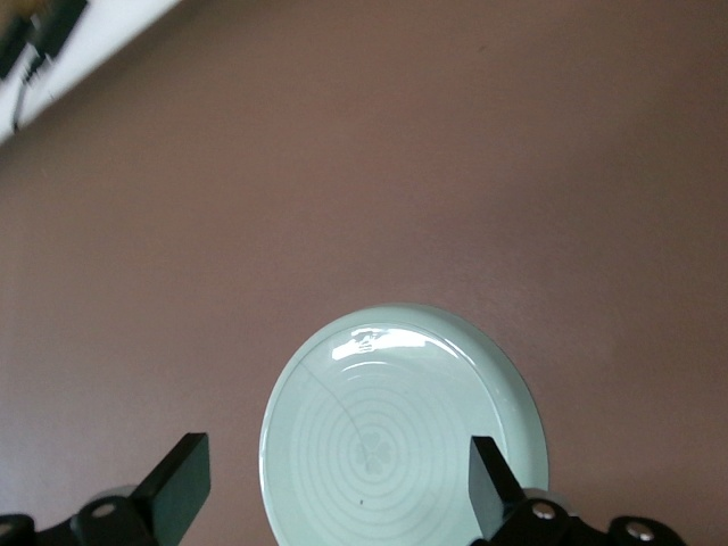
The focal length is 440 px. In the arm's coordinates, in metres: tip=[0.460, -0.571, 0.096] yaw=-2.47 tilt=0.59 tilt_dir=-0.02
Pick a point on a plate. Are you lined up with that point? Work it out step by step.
Plate: at (380, 400)
Where the gripper would land: (421, 430)
Gap right in the picture ~ -0.023 m
Gap up in the picture ~ 0.016 m
Picture right, in the arm's axes = (cos(yaw), sin(yaw)) = (cos(-2.47), sin(-2.47)) = (-0.783, -0.622)
Picture up, in the arm's axes = (-sin(yaw), cos(yaw)) = (0.622, -0.783)
Move = gap right * picture right + gap up * picture up = -0.023 * (-0.783, -0.622) + 0.016 * (0.622, -0.783) = (0.028, 0.002) m
Goal = tip + move = (0.460, -0.571) + (0.028, 0.002) = (0.488, -0.569) m
Distance to move = sqrt(0.028**2 + 0.002**2) = 0.028 m
Lined up (within 0.02 m)? 0.028 >= 0.02, so no
